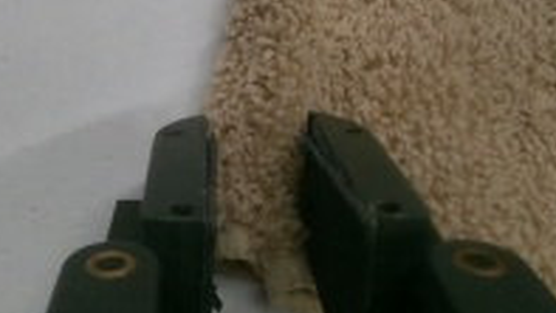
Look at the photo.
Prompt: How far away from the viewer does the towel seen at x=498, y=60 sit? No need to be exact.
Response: about 13 cm

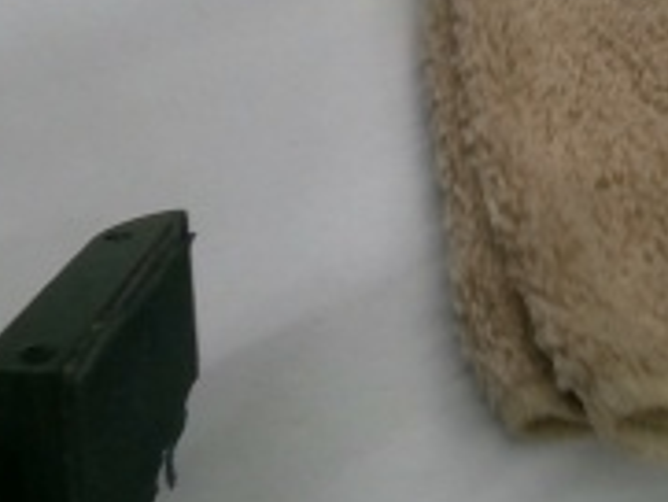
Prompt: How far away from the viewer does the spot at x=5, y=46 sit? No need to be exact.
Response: about 16 cm

